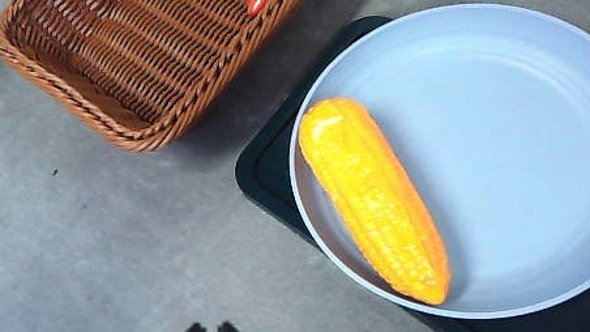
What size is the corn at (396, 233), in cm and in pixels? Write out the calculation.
Actual size ≈ 13.1 cm
Edges: (319, 104), (438, 303)
Size in the image = sqrt((438 - 319)^2 + (303 - 104)^2) = 232 px
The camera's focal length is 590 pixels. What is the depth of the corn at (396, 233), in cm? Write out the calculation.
Distance from the camera = focal length * actual size / size in the image = 590 * 13.1 / 232 = 33.3 cm
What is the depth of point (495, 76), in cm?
37.1
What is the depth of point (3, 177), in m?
0.471
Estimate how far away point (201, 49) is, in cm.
44.9
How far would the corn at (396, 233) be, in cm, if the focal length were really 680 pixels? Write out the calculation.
Distance from the camera = focal length * actual size / size in the image = 680 * 13.1 / 232 = 38.4 cm
